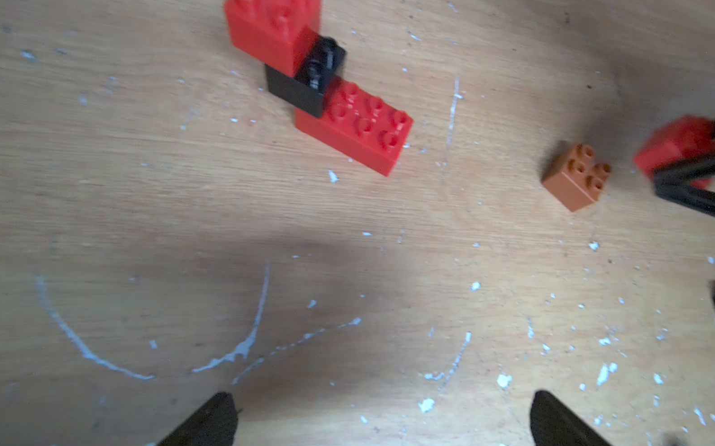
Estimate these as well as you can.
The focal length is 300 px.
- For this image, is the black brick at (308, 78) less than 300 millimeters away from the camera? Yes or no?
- yes
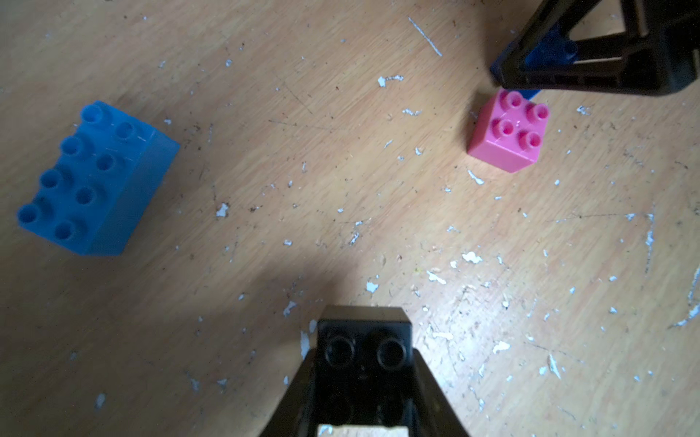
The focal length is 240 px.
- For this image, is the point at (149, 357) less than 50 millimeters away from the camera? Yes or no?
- no
